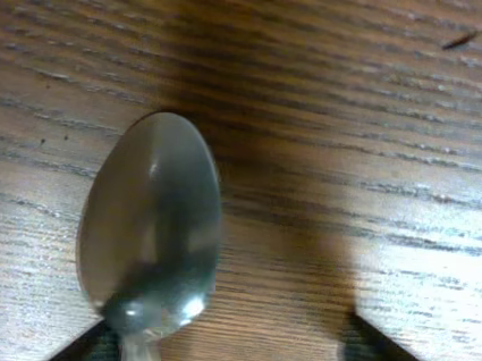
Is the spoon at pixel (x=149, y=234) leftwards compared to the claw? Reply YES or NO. YES
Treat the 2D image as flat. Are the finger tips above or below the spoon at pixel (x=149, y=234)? below
